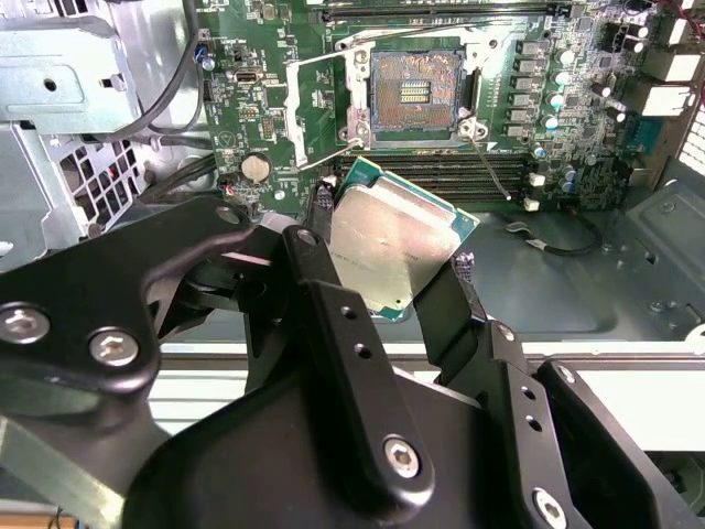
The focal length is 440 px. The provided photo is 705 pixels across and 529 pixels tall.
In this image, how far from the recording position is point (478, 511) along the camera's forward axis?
0.07 m

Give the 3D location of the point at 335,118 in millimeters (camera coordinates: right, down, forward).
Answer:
(-11, -98, 300)

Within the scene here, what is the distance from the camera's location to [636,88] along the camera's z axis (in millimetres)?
272

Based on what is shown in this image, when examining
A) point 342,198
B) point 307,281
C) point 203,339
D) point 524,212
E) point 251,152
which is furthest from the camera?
point 524,212

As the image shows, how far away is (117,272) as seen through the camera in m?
0.08

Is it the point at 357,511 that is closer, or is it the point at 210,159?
the point at 357,511

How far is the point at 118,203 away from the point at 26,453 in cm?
28.0

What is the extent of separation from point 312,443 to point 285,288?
4.5 centimetres

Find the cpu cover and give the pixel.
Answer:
(294, 111)

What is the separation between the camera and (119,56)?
21.0 cm

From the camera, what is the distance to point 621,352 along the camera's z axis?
213mm

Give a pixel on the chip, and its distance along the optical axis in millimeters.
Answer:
(392, 230), 146 millimeters

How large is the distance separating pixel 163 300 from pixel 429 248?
0.293 feet

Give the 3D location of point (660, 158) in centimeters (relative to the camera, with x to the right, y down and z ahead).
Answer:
(20.4, -6.8, 28.4)

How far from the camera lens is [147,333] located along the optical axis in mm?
69

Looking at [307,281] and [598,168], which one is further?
[598,168]

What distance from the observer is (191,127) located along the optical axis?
319 millimetres

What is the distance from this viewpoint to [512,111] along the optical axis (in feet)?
0.95

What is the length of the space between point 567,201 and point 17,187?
1.192 ft
